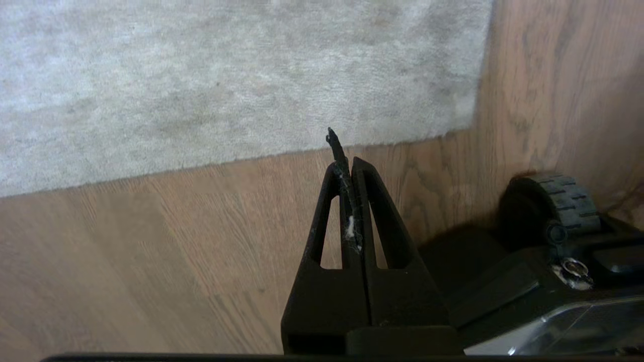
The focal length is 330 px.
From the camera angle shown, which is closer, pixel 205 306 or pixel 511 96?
pixel 511 96

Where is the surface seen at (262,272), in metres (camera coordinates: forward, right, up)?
(0.593, -0.110, -0.154)

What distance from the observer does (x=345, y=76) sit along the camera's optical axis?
15.75 inches

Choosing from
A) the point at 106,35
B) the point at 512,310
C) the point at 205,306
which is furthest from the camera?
the point at 205,306

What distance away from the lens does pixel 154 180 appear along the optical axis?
1.548 ft

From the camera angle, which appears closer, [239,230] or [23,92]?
[23,92]

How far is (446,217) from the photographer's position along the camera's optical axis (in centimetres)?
55.7

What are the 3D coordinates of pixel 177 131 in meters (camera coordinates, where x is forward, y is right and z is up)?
(0.425, -0.190, 0.072)

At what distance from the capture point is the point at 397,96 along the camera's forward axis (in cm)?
41.2

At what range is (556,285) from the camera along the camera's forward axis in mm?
321

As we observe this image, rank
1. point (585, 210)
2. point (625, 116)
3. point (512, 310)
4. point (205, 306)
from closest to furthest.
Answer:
point (512, 310) < point (585, 210) < point (625, 116) < point (205, 306)

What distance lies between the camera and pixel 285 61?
387mm

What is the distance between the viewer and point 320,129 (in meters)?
0.436

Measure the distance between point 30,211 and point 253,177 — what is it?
1.138 ft

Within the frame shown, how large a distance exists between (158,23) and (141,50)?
0.037 meters

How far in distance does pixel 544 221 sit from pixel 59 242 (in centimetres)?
73.5

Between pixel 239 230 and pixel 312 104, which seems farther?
pixel 239 230

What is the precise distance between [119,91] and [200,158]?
122 mm

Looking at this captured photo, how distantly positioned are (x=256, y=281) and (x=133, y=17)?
0.445m

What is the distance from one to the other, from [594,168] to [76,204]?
80.9cm

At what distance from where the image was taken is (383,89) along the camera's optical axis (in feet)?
1.342

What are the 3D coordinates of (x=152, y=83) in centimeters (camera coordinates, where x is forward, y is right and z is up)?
(38.9, -20.5, 12.3)

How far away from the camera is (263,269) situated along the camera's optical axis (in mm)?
588
